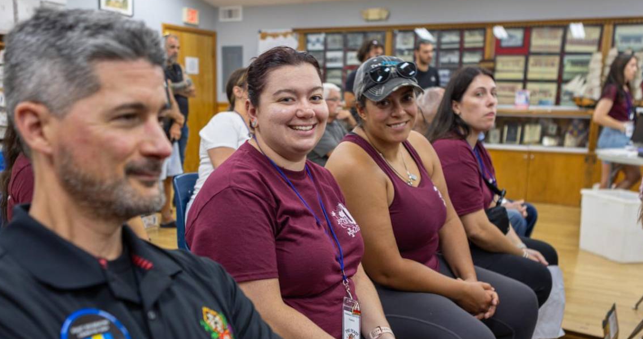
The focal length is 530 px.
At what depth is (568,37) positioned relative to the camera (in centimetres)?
634

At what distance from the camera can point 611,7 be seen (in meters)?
6.14

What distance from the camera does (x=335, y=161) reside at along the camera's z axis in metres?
1.77

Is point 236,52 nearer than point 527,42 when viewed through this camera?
No

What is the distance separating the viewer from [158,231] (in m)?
4.66

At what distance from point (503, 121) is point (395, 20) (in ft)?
6.44

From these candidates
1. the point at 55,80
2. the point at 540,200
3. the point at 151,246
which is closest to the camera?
the point at 55,80

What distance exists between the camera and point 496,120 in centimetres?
649

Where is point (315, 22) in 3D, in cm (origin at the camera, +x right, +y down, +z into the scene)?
(-9, -208, 751)

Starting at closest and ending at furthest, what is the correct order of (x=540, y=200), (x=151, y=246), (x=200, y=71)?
(x=151, y=246) < (x=540, y=200) < (x=200, y=71)

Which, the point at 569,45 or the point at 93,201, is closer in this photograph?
the point at 93,201

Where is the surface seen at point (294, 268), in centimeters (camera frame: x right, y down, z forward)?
(-7, 25, 130)

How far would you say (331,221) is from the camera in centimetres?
145

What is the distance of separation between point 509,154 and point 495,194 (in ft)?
13.3

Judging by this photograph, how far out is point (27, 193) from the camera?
5.07 feet

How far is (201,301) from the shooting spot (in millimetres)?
879

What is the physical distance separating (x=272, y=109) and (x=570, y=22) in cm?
597

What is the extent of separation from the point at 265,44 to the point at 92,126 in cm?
736

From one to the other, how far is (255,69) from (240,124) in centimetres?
135

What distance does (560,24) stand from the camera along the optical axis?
6.34 m

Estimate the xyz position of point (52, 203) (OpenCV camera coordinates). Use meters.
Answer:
(-0.38, 0.05, 0.74)

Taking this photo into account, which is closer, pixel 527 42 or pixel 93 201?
pixel 93 201

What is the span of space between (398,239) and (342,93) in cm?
621
